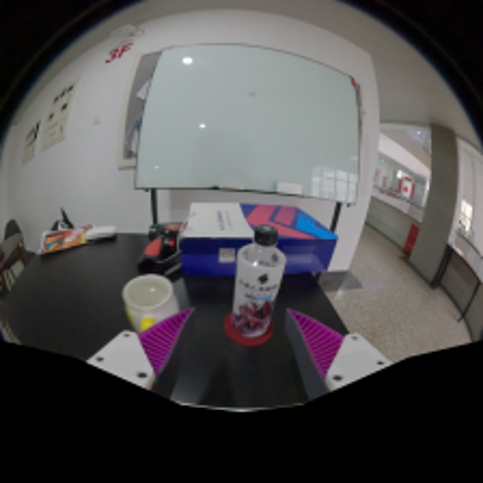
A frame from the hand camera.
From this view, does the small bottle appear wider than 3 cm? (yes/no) Yes
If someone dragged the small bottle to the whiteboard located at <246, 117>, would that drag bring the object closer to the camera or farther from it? farther
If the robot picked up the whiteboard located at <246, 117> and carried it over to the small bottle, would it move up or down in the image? down
